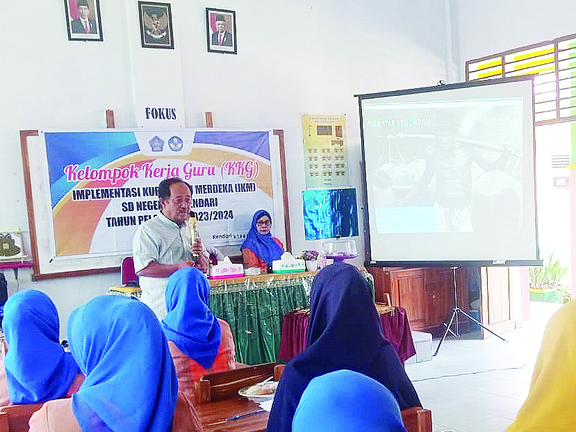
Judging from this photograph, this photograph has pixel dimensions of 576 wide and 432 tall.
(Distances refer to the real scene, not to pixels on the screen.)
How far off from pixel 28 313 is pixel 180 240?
114 inches

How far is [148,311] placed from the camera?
250 centimetres

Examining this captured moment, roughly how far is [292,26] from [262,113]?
0.90 m

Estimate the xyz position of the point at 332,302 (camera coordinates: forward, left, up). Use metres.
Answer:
(2.74, -0.15, -0.30)

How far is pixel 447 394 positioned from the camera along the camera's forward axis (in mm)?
5717

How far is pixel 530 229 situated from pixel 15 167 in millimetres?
4098

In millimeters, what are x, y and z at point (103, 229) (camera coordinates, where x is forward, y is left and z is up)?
(6972, 1530, -125)

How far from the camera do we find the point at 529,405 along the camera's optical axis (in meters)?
1.63

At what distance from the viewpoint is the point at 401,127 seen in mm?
6699

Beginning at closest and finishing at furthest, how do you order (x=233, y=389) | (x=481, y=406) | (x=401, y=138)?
(x=233, y=389), (x=481, y=406), (x=401, y=138)

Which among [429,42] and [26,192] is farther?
[429,42]

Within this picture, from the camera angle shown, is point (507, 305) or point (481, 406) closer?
point (481, 406)

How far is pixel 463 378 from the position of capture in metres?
6.20

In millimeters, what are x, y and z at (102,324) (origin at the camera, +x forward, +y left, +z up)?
(2490, 555, -330)

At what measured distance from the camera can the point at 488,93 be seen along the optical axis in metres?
6.17

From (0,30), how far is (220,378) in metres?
4.35

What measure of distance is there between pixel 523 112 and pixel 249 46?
2.83 meters

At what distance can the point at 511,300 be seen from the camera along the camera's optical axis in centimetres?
830

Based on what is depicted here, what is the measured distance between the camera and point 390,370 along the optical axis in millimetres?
2779

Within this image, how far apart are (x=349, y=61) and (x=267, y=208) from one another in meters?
1.77

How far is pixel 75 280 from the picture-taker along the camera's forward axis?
6.91 metres

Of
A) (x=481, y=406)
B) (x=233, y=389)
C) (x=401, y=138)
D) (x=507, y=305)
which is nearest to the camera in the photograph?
(x=233, y=389)
